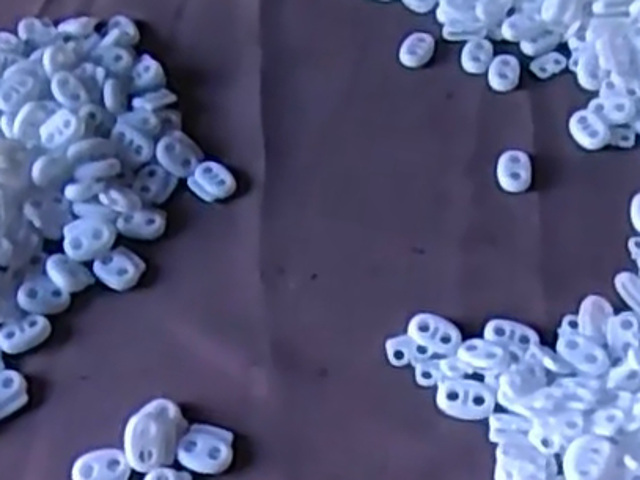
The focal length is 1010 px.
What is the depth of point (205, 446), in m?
0.39
